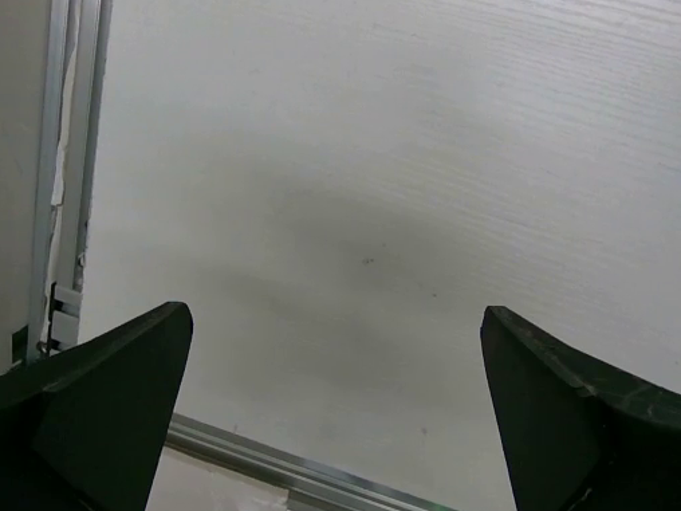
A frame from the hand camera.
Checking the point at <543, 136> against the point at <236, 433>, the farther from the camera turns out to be the point at <236, 433>.
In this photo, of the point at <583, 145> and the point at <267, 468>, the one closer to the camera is the point at <583, 145>.
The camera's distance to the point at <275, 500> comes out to 32.6 cm.
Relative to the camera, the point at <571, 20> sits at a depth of 21.9 cm.
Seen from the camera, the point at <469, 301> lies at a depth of 26.7 cm.
